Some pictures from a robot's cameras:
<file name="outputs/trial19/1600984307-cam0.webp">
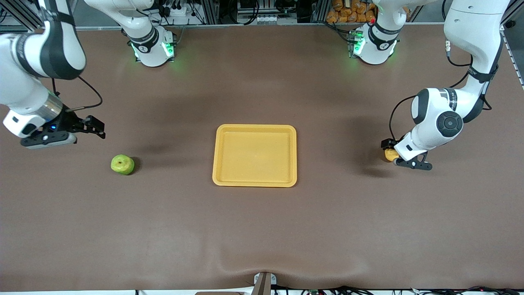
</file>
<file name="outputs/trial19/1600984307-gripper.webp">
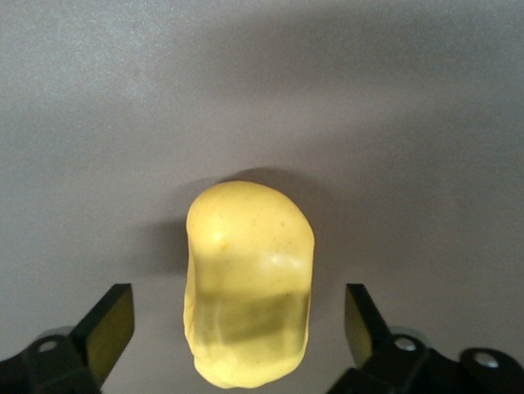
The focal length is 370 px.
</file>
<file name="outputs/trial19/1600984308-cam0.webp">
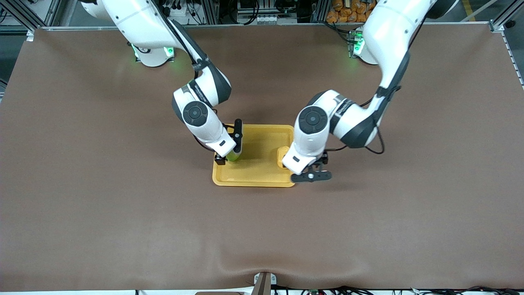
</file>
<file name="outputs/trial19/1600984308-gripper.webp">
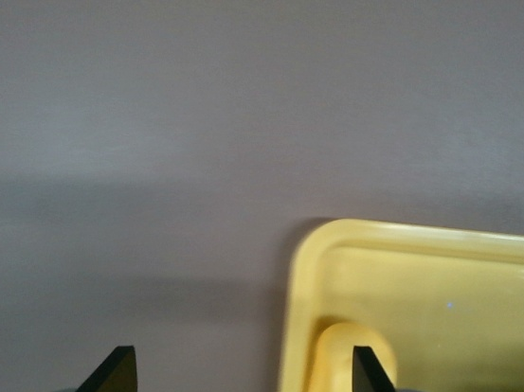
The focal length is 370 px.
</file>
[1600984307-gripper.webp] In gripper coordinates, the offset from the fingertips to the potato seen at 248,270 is 0.005 metres right, 0.025 metres up and 0.019 metres back.
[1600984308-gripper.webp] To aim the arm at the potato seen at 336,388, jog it 0.059 metres right and 0.057 metres down.
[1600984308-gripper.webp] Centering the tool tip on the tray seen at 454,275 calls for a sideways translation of 0.153 metres right.
